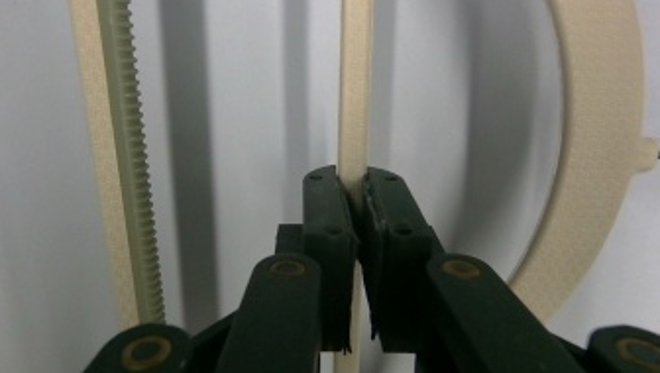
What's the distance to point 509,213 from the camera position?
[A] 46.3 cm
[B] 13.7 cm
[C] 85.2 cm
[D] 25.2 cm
[B]

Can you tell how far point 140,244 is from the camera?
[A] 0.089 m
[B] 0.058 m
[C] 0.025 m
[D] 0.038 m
[A]

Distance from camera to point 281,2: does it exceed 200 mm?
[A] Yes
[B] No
[B]

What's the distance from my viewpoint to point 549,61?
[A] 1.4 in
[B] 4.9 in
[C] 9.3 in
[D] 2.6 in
[B]

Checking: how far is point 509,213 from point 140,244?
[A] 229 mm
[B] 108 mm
[B]

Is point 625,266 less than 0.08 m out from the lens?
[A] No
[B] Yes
[A]

